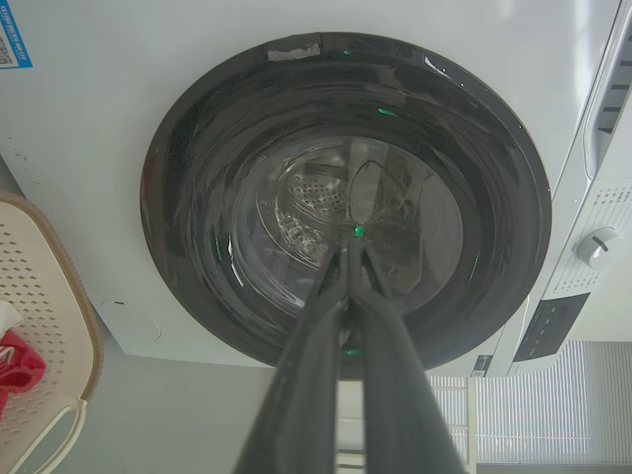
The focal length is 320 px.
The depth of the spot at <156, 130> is 39.4 centimeters.
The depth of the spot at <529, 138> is 29.8 centimeters.
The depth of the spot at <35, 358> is 47.8 centimeters.
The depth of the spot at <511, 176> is 32.2 centimeters.
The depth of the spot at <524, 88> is 29.8 centimeters.
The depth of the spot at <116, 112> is 39.4 centimeters.
